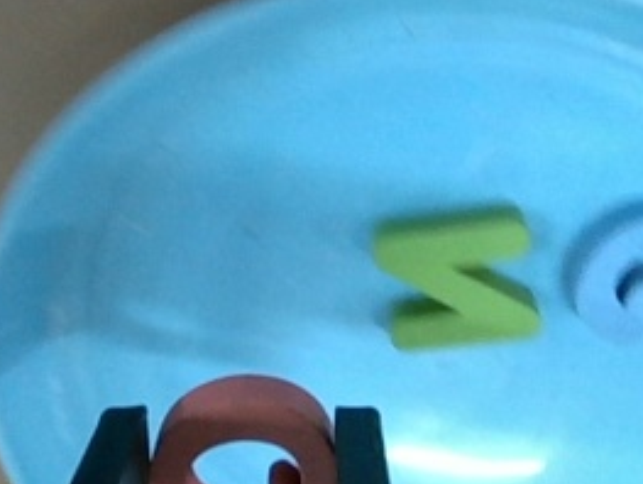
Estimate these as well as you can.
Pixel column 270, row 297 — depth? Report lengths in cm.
About 20.7 cm.
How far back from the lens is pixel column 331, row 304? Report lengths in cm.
That's 20.6 cm.
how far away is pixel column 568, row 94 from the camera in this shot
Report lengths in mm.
Estimated at 174 mm.
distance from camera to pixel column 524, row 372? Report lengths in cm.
I'd say 21.2 cm.
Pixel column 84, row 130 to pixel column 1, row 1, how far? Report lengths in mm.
Estimated: 35 mm.
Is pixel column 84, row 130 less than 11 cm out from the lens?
no
